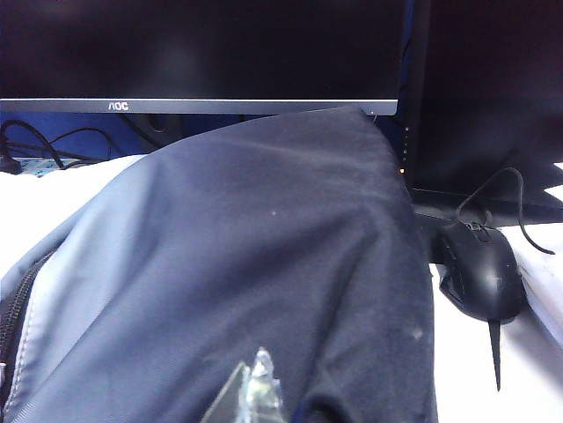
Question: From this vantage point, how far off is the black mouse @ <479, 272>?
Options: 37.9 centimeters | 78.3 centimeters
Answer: 37.9 centimeters

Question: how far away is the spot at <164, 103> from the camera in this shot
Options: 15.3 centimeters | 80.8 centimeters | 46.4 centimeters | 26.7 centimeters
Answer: 46.4 centimeters

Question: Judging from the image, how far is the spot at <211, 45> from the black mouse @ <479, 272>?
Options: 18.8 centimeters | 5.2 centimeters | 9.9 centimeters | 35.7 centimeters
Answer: 35.7 centimeters

